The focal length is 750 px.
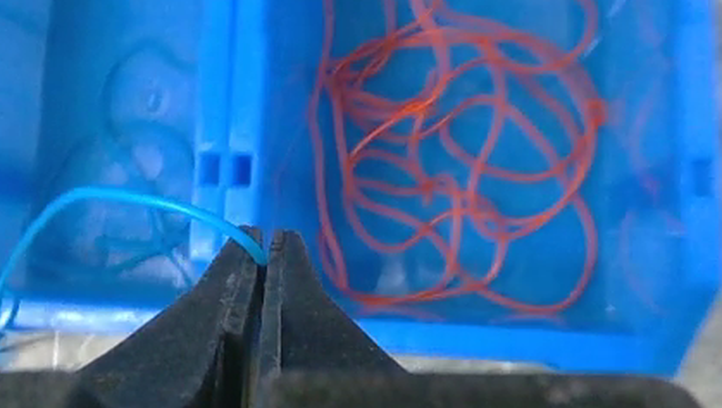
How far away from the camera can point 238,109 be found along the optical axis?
0.248 metres

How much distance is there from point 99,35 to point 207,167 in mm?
169

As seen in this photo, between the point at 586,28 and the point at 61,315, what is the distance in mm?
263

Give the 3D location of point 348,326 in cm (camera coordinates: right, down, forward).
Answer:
(-0.2, 1.5, 9.4)

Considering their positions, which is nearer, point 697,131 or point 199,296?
point 199,296

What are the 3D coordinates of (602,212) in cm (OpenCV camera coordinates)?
(10.2, 0.3, 33.2)

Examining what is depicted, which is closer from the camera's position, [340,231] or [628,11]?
[628,11]

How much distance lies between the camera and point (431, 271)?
340mm

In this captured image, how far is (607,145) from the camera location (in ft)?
1.089

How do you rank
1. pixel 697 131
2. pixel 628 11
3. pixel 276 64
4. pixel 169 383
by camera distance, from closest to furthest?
pixel 169 383, pixel 697 131, pixel 276 64, pixel 628 11

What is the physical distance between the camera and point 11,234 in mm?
353

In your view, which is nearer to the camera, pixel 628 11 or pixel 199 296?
pixel 199 296

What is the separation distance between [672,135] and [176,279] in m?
0.228

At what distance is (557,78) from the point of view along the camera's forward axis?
13.42 inches

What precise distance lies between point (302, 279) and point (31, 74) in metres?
0.309

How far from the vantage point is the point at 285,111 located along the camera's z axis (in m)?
0.275

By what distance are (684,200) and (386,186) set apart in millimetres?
143

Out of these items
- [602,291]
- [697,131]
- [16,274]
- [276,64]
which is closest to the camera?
[697,131]

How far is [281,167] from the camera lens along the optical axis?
0.895ft

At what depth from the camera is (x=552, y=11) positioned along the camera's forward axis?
0.345 meters

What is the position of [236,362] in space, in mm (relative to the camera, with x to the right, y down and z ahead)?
(-14, 17, 82)

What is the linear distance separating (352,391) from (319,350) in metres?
0.053

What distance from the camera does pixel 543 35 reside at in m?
0.344
